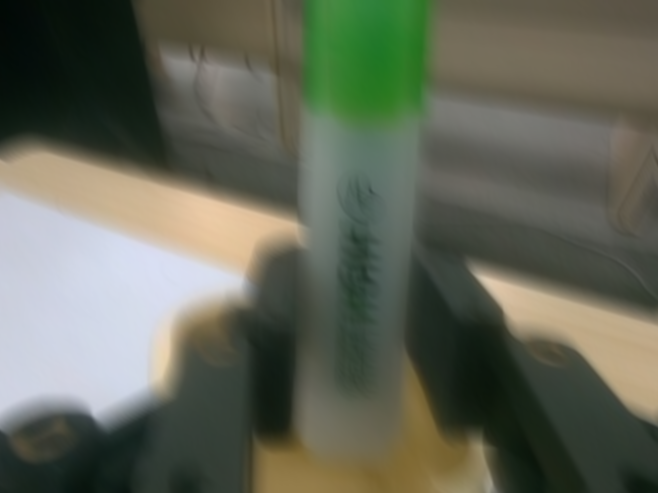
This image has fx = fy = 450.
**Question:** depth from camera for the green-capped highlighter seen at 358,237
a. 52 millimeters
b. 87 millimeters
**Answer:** b.

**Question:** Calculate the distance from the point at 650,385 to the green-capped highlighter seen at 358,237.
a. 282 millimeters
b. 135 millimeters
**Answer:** a.

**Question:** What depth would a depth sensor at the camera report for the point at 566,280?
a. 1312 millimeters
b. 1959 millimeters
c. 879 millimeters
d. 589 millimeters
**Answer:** a.

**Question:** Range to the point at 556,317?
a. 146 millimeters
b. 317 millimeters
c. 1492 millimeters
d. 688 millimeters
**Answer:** b.

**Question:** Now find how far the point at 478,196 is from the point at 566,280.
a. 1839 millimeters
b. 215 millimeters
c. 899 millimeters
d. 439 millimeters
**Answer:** d.

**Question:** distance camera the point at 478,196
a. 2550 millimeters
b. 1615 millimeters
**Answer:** b.

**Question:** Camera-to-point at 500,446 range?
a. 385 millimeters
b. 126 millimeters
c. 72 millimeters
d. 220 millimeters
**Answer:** c.

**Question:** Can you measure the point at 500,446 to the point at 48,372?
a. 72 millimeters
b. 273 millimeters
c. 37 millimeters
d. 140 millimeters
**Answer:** b.

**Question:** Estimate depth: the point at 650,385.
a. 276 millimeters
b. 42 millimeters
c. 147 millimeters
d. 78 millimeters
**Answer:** a.

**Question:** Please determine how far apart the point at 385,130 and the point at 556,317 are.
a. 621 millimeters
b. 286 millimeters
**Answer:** b.

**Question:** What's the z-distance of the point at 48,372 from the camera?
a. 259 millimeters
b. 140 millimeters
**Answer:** a.

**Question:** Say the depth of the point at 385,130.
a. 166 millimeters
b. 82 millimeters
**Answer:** b.

